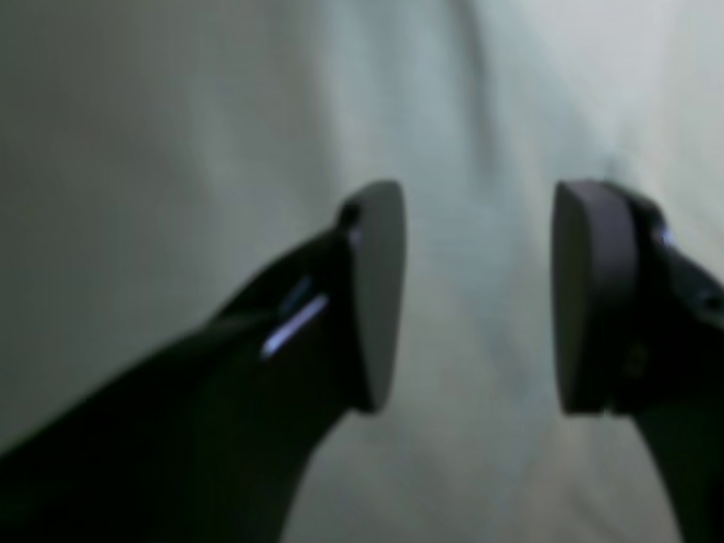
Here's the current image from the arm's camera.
<question>Estimate depth: point (159, 7). (Unit: metres)</question>
<answer>0.229 m</answer>
<question>distance from camera to point (414, 391) in metres?</question>
<answer>0.223 m</answer>
<question>Could you estimate how far point (344, 460) is from the camera in metres?</question>
<answer>0.215 m</answer>
